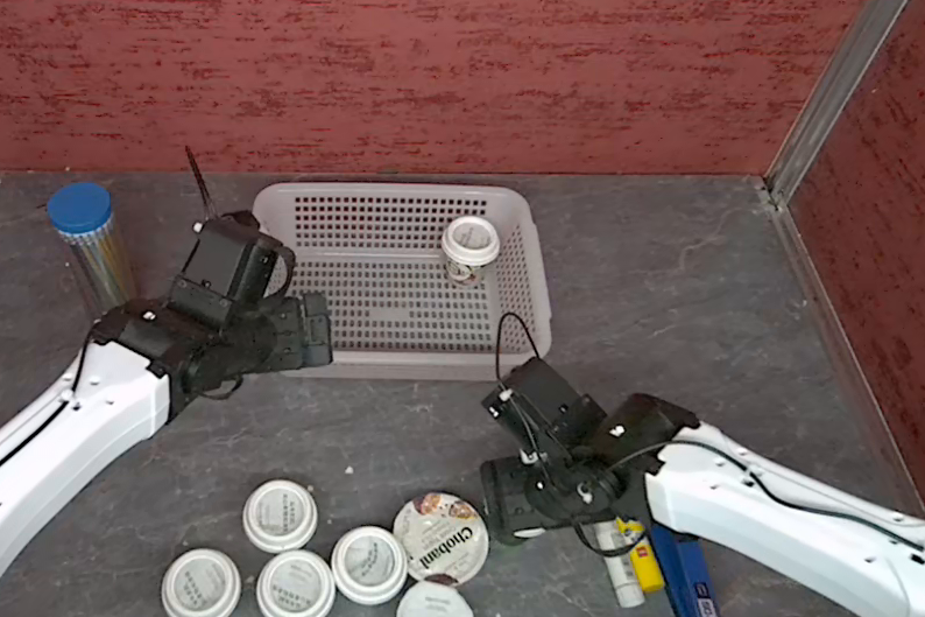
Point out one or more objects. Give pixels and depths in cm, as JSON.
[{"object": "white yogurt cup", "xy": [371, 563], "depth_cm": 82.0}, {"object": "blue-lidded clear tube", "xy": [83, 211], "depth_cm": 91.1}, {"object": "white yogurt cup", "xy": [295, 589], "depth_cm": 80.0}, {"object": "white perforated plastic basket", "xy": [376, 253], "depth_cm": 113.0}, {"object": "white yogurt cup", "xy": [202, 589], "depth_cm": 80.1}, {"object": "white yogurt cup", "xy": [277, 516], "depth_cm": 84.6}]
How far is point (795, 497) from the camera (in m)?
0.51
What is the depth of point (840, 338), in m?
1.13
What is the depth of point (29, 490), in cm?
47.7
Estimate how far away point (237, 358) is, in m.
0.68
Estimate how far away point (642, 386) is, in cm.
101.2
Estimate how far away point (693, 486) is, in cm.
54.9
